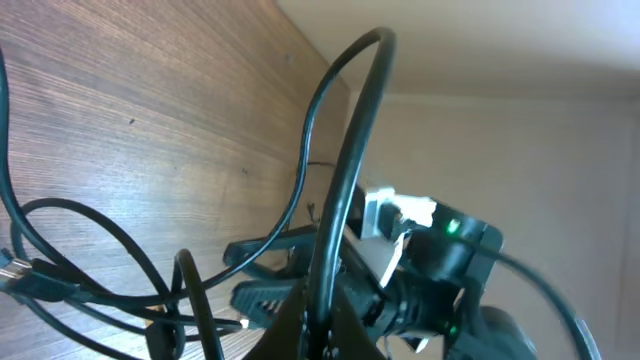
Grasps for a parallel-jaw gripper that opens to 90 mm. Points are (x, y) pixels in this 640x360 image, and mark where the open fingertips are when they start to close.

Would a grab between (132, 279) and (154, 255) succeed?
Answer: Yes

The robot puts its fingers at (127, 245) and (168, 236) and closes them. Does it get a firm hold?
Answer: No

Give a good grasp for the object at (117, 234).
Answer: [[115, 259], [140, 235]]

